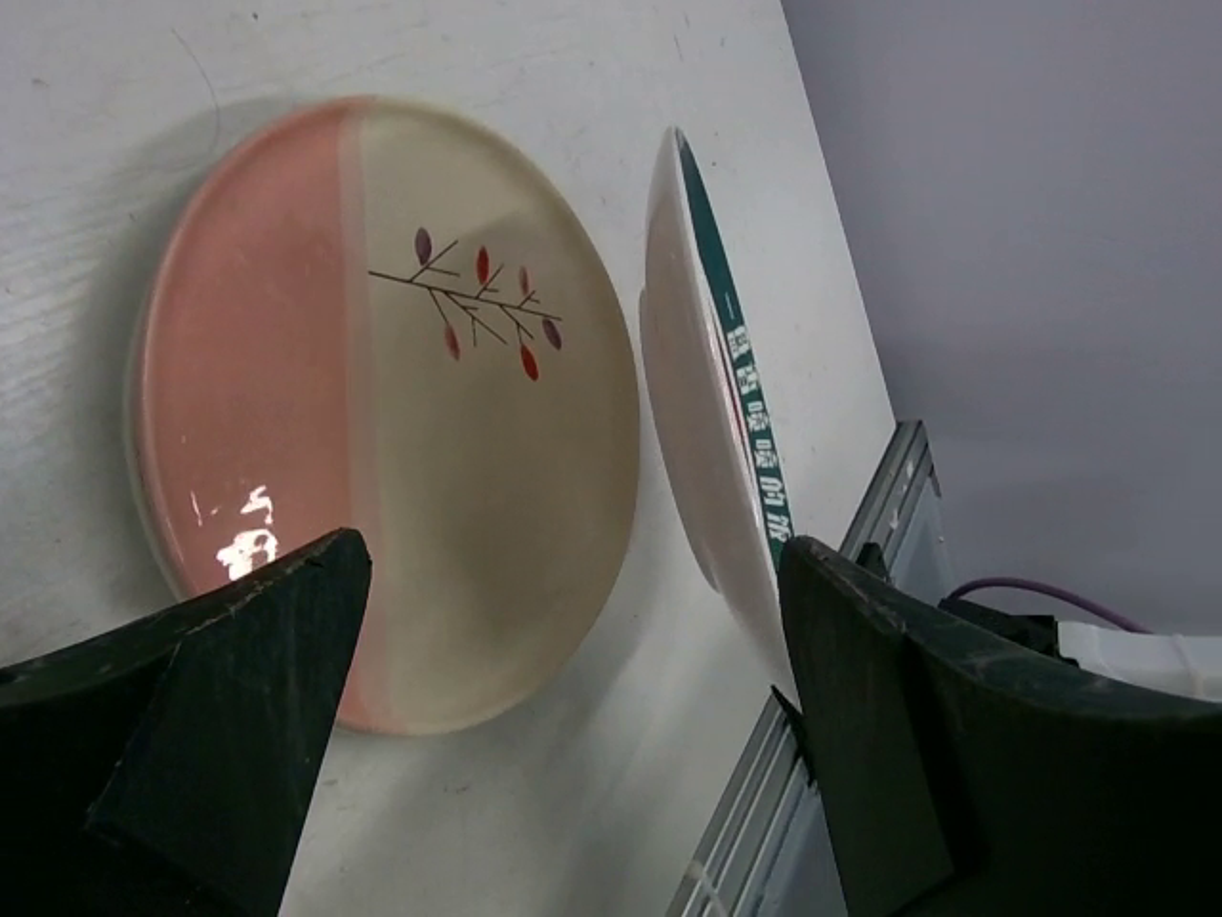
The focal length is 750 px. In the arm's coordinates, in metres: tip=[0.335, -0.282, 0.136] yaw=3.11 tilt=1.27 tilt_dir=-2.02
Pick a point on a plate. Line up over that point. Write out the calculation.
Plate: at (384, 348)
Spot straight below the gripper: (256, 563)
Error right in the picture ≈ 0.024 m
Error up in the picture ≈ 0.068 m
Picture right, in the arm's axes = (cos(yaw), sin(yaw)) = (cos(3.11), sin(3.11)) = (-1.000, 0.032)
Picture up, in the arm's axes = (-sin(yaw), cos(yaw)) = (-0.032, -1.000)
Move = error right × picture right + error up × picture up = 0.024 × (-1.000, 0.032) + 0.068 × (-0.032, -1.000) = (-0.026, -0.067) m
New position = tip + move = (0.335, -0.282) + (-0.026, -0.067) = (0.309, -0.349) m
Length of the move = √((-0.026)² + (-0.067)²) = 0.072 m
Lined up before moving (within 0.02 m)? 0.072 ≥ 0.02, so no
